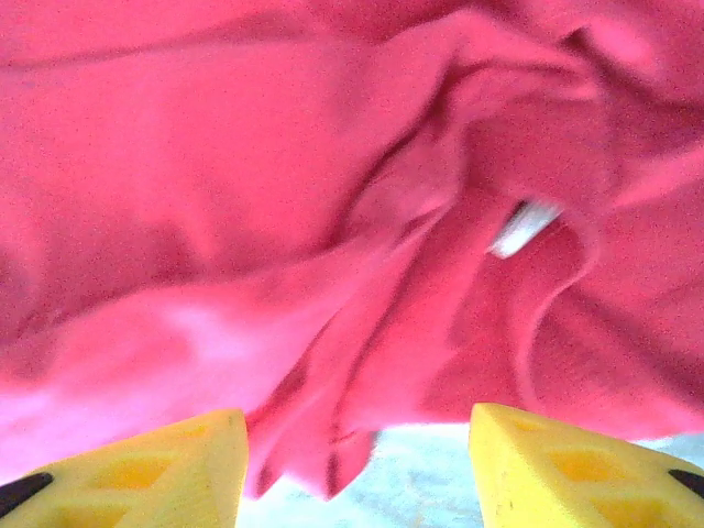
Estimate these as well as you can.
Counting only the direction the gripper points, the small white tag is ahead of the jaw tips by 6.7 cm.
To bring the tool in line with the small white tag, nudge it right.
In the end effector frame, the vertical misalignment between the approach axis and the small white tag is 2.5 cm up.
